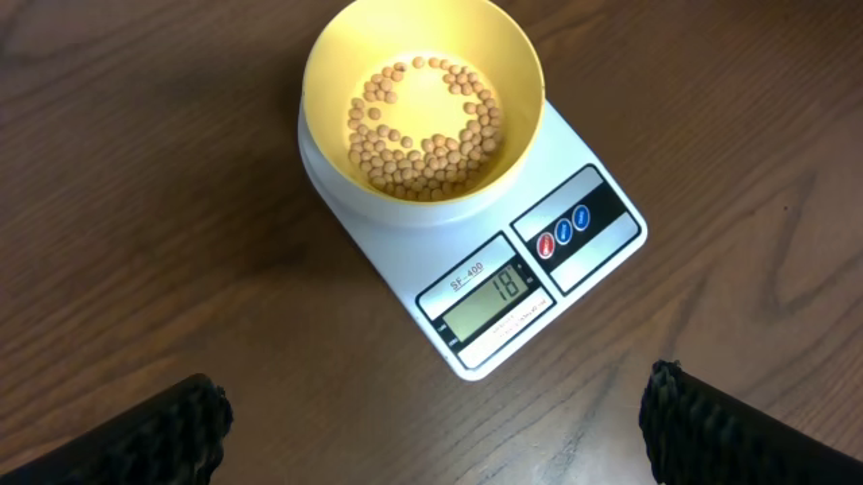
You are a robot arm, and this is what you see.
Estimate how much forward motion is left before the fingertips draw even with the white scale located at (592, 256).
about 6.7 inches
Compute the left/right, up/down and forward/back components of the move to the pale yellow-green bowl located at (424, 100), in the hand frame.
left 0.3 inches, up 1.3 inches, forward 7.9 inches
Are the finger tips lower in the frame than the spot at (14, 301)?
yes
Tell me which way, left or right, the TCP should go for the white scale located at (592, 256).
right
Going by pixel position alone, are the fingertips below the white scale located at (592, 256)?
yes
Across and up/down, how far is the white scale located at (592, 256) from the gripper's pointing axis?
right 3.8 inches, down 2.2 inches
